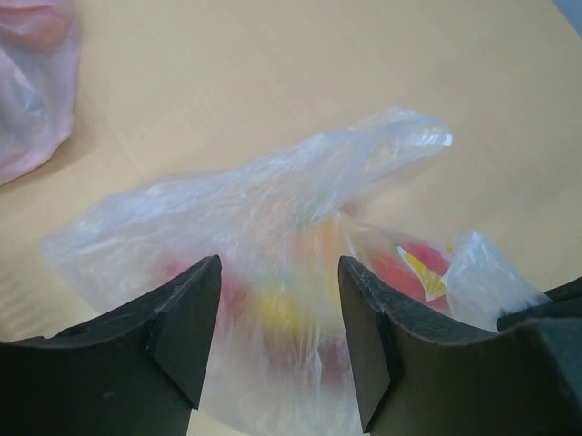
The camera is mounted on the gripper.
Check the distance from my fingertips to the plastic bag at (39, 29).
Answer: 34.0 centimeters.
